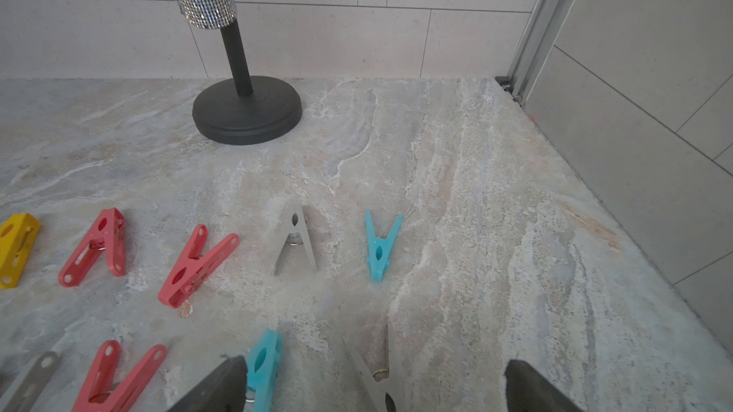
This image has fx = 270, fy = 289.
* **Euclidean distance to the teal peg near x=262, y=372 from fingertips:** 7.8 centimetres
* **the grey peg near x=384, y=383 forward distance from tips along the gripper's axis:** 2.8 centimetres
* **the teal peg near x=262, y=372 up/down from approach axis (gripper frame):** down: 4.3 centimetres
